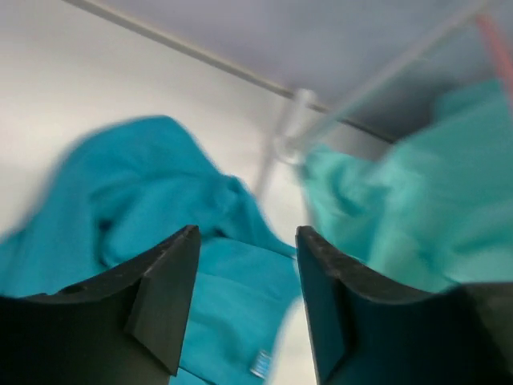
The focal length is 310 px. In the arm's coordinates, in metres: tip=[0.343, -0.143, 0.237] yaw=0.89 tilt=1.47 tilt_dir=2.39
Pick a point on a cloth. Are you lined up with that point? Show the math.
Cloth: pixel (139, 180)
Where the gripper would land if lowered vertically: (129, 315)
Gap right in the image ≈ -0.025 m, after correcting for the viewing angle (in raw pixels, the point is right of the landing spot)
Gap up in the image ≈ 0.132 m
Image right, in the arm's axes = (cos(yaw), sin(yaw)) = (cos(0.89), sin(0.89)) = (0.629, 0.777)
Image up, in the arm's axes = (-sin(yaw), cos(yaw)) = (-0.777, 0.629)
Move = gap right * image right + gap up * image up = -0.025 * (0.629, 0.777) + 0.132 * (-0.777, 0.629) = (-0.118, 0.064) m
Target = tip + move = (0.343, -0.143) + (-0.118, 0.064) = (0.225, -0.079) m
Length of the move = sqrt((-0.118)^2 + 0.064^2) = 0.134 m
Lined up (within 0.02 m)? 0.134 >= 0.02, so no
